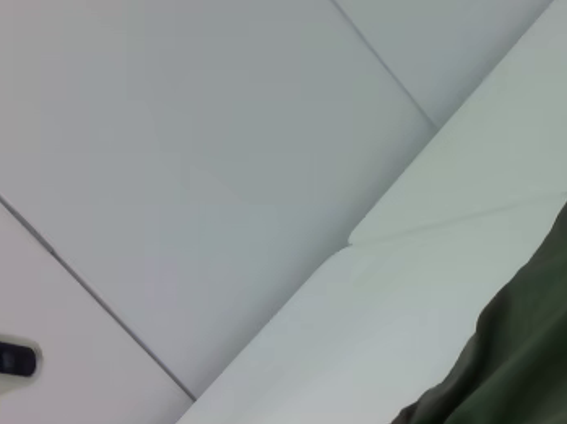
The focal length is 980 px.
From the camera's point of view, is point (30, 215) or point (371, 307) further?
point (30, 215)

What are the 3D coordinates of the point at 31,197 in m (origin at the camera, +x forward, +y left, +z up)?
(0.876, 0.216, 0.013)

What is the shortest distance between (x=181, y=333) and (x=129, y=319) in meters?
0.050

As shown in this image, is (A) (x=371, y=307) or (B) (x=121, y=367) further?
(B) (x=121, y=367)

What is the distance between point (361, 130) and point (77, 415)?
0.390 metres

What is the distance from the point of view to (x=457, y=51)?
107.0 centimetres

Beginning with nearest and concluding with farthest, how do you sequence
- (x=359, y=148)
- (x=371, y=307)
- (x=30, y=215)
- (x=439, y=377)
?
1. (x=439, y=377)
2. (x=371, y=307)
3. (x=30, y=215)
4. (x=359, y=148)

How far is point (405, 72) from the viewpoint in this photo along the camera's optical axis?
1.042 meters

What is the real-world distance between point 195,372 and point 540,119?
1.273ft

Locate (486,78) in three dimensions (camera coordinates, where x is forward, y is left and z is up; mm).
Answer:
(1066, -223, 147)

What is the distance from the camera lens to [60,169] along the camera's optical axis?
2.914ft

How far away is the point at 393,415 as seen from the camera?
58.2cm

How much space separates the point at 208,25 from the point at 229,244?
0.213 m

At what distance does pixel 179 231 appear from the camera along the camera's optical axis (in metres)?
0.927

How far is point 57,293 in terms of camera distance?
879 mm

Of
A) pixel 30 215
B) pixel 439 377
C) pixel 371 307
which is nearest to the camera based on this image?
pixel 439 377

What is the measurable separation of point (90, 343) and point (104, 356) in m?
0.018

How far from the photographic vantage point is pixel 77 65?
0.899 metres

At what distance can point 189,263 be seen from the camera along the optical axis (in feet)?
3.047

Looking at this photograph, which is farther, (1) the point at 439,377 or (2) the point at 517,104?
(2) the point at 517,104

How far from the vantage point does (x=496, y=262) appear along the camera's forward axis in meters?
0.651

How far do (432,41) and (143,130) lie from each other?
0.340m

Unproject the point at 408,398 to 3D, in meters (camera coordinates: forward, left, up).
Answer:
(0.586, -0.074, -0.111)
